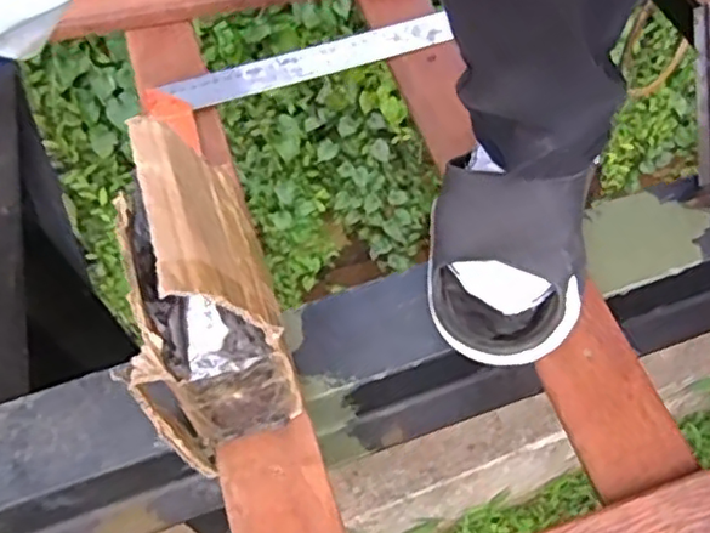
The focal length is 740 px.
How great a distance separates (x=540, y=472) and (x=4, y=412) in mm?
2379

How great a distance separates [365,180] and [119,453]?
7.790ft

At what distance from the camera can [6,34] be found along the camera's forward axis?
0.35 m

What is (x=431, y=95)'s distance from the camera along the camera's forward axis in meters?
0.65

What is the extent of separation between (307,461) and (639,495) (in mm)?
204

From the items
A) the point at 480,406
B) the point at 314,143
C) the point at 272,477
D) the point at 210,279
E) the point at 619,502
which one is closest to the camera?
the point at 210,279

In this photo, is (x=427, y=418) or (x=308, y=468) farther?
(x=427, y=418)

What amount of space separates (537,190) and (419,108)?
0.628 feet

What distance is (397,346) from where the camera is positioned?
0.53m

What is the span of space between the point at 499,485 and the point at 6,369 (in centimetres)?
216.0

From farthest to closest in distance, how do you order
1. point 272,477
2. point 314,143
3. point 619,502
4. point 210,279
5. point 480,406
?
1. point 314,143
2. point 480,406
3. point 272,477
4. point 619,502
5. point 210,279

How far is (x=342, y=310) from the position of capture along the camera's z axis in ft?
1.81

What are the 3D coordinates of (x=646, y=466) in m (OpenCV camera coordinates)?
(0.177, 0.122, 0.438)

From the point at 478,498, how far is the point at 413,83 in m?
2.25

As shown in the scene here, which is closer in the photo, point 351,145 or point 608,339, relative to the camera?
point 608,339

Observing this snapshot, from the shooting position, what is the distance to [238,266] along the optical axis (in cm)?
40.9

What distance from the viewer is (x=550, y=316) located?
48.6 centimetres

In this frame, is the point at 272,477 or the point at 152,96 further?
the point at 152,96

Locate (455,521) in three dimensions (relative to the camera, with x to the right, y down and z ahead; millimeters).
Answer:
(377, 948, 2736)

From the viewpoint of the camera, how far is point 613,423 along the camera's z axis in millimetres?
461

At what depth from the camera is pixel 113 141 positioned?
236.4 centimetres

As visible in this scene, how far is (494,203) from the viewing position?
50.1cm

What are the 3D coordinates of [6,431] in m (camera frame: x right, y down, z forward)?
(-0.240, 0.114, 0.536)
